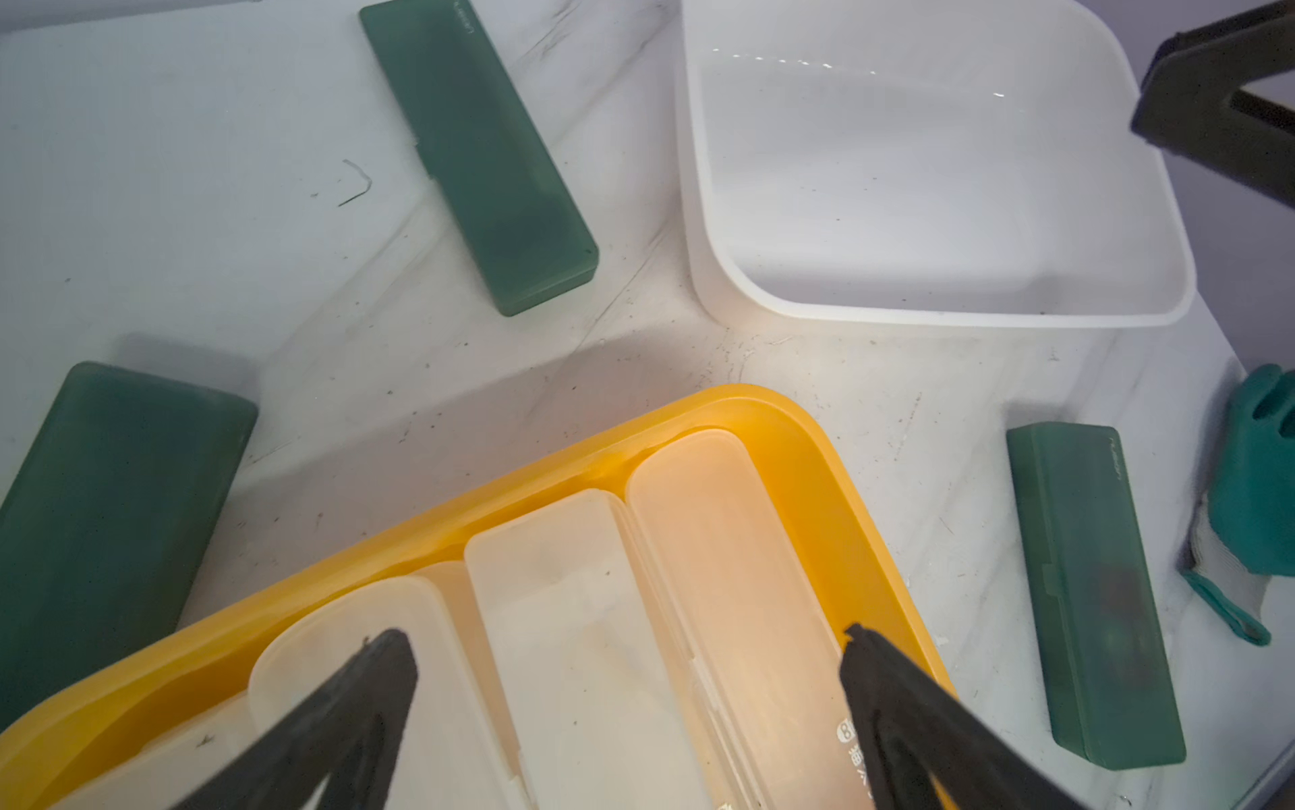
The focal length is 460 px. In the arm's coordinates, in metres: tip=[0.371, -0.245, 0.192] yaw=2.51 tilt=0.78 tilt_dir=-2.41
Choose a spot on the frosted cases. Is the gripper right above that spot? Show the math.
Frosted cases: pixel (561, 631)
Going straight down, the gripper lands at: (588, 596)
Gap right in the picture ≈ -0.011 m
Gap up in the picture ≈ -0.013 m
Picture right, in the arm's axes = (cos(yaw), sin(yaw)) = (cos(2.51), sin(2.51)) = (-0.807, 0.590)
Picture up, in the arm's axes = (-sin(yaw), cos(yaw)) = (-0.590, -0.807)
Move = gap right * picture right + gap up * picture up = -0.011 * (-0.807, 0.590) + (-0.013) * (-0.590, -0.807) = (0.017, 0.004) m
New position = tip + move = (0.371, -0.245) + (0.017, 0.004) = (0.388, -0.241) m
Distance to move = sqrt(0.017^2 + 0.004^2) = 0.017 m
Lined up (within 0.02 m)? 0.017 < 0.02, so yes
